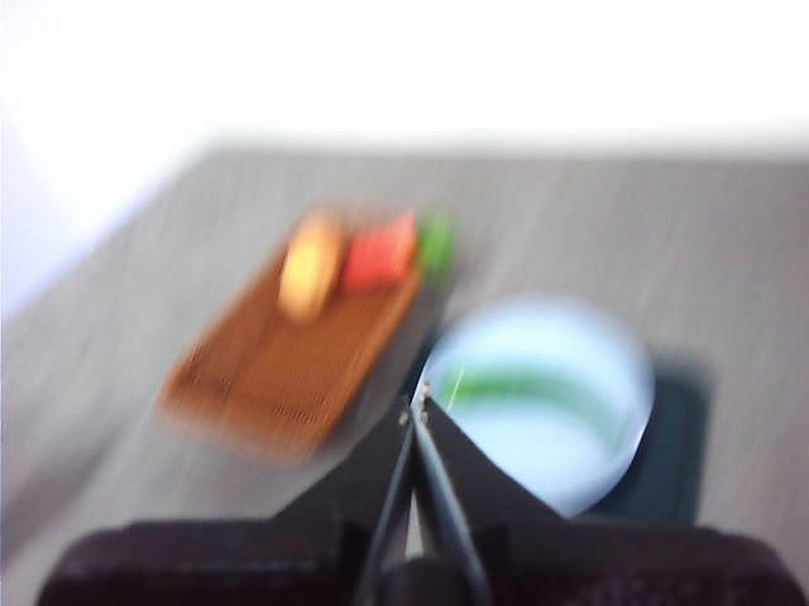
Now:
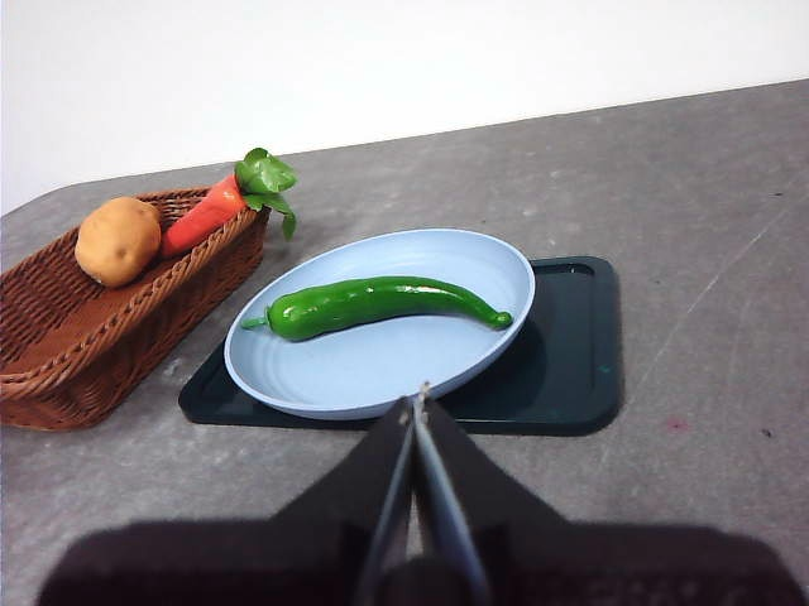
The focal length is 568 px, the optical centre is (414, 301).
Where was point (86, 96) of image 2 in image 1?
[247, 80]
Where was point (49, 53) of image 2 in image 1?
[216, 41]
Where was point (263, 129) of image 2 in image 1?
[403, 125]
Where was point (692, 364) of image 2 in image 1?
[759, 493]
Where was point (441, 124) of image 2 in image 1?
[572, 140]
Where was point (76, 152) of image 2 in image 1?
[234, 123]
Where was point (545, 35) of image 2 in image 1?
[688, 79]
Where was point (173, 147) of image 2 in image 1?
[321, 130]
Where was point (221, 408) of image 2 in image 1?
hidden
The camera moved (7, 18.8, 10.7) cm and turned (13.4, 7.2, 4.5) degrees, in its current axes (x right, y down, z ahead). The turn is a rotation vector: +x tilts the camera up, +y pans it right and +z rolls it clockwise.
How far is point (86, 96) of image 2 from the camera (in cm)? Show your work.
In image 1: (247, 80)
Lens distortion: small
Corrected for the turn = (247, 80) rotated by (-13.4, -7.2, -4.5) degrees = (167, 232)
Disparity in y = 232 - 96 = 136 px
Pixels from centre = 232 - 301 = -69 px
Depth = (focal length * move down - pixels from centre * move ahead) / disparity = (568 * 18.8 - (-69) * 10.7) / 136 = (10678.4 - (-738.3)) / 136 = 11416.7 / 136 = 83.9 cm
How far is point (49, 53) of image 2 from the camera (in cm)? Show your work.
In image 1: (216, 41)
Lens distortion: small
Corrected for the turn = (216, 41) rotated by (-13.4, -7.2, -4.5) degrees = (135, 198)
Disparity in y = 198 - 53 = 145 px
Pixels from centre = 198 - 301 = -103 px
Depth = (focal length * move down - pixels from centre * move ahead) / disparity = (568 * 18.8 - (-103) * 10.7) / 145 = (10678.4 - (-1102.1)) / 145 = 11780.5 / 145 = 81.2 cm
